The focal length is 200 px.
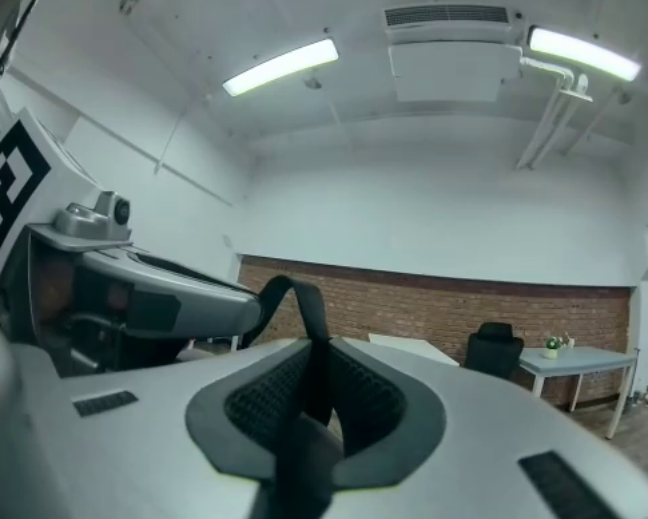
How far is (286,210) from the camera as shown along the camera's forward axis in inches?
108.06

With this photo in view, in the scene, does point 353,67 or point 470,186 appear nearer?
point 353,67

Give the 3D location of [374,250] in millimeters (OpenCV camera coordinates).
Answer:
(559, -92, 2185)

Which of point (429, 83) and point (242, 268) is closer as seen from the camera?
point (429, 83)

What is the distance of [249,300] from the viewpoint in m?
0.118

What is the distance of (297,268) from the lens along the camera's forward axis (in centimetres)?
265.5

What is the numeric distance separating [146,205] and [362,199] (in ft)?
8.295

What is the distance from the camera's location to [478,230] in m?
1.798

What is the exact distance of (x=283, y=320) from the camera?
257.9cm

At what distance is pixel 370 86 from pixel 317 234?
185.0cm

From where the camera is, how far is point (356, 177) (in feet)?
7.992

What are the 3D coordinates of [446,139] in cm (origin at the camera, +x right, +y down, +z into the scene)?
(155.0, -146.1, 203.7)

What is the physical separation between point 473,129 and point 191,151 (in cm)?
350.1

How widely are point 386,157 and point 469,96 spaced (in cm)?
126.2

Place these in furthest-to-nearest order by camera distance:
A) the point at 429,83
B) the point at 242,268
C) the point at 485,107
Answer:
the point at 242,268 → the point at 485,107 → the point at 429,83

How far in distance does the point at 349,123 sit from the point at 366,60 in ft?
2.569

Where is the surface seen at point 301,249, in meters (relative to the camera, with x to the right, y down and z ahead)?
(-0.288, -0.126, 2.535)

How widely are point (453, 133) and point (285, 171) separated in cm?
239.0

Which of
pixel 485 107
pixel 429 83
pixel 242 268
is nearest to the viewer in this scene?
pixel 429 83

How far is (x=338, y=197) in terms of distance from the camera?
247.6 centimetres

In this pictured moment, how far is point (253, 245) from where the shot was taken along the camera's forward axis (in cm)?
285.6

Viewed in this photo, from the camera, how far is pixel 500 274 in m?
1.651

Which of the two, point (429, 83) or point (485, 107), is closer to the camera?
point (429, 83)
